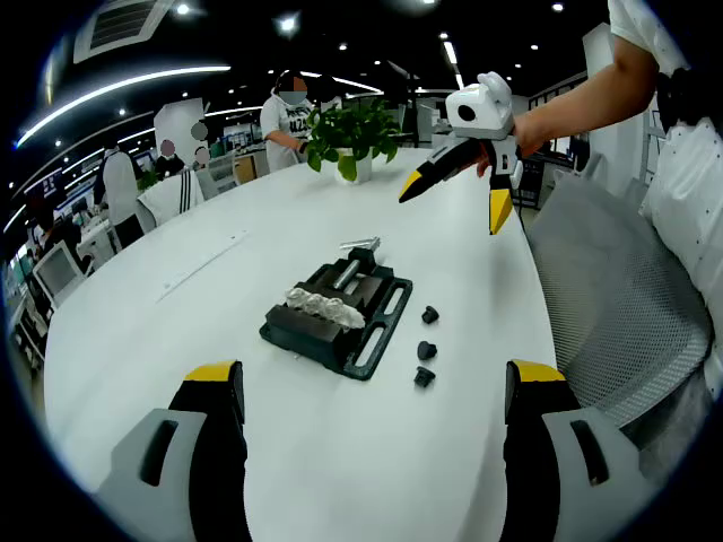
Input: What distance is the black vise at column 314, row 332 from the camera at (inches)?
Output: about 7.7 inches
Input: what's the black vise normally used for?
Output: clamping things firmly in place
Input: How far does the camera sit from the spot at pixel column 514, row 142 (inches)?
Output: about 8.6 inches
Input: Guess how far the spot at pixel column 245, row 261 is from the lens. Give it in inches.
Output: about 15.5 inches
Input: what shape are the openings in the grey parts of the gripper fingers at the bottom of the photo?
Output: long rounded slots
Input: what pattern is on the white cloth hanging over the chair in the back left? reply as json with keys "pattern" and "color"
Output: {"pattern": "stripes", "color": "black"}
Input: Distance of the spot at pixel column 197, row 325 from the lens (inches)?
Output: about 10.1 inches
